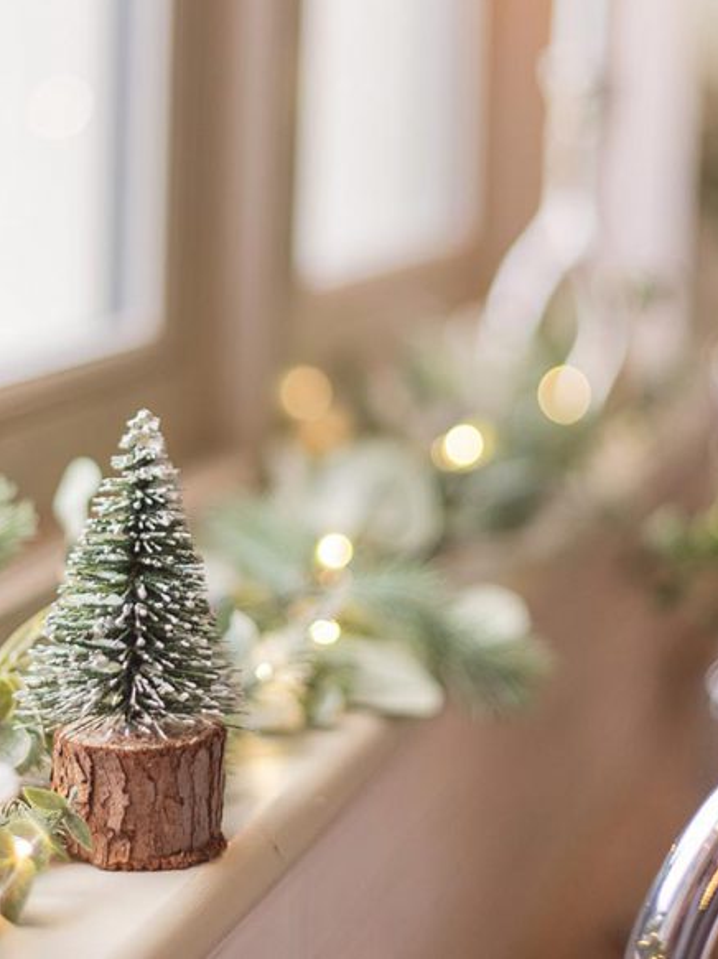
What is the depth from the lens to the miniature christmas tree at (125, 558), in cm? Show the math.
Opposite edges: (137, 412), (225, 721)
Physical size parallel to the image plane ≈ 10.2 cm
Size in the image = √((225 - 137)² + (721 - 412)²) = 321 px
Focal length ≈ 1680 px
Depth = focal length × physical size / size in the image = 1680 × 10.2 / 321 = 53.4 cm
